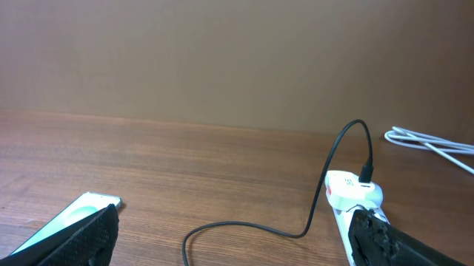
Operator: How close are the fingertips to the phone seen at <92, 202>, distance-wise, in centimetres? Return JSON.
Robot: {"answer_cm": 34.3}
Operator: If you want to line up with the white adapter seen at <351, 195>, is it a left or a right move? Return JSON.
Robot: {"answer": "right"}
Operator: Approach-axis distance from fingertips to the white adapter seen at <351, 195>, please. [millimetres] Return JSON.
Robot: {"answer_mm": 191}
